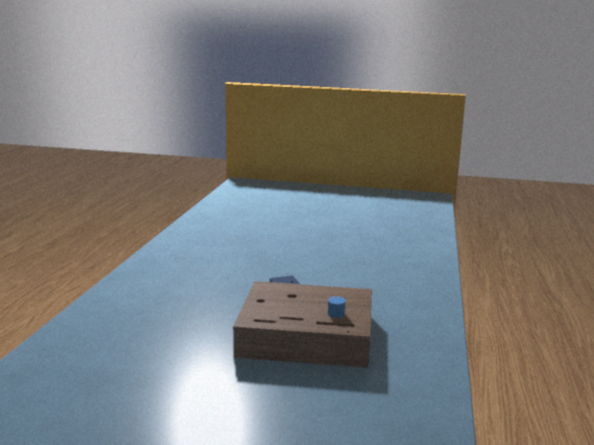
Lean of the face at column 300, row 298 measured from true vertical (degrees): 89
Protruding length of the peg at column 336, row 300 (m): 0.02
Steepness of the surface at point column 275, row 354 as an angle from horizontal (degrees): 90
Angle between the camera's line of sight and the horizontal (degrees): 18
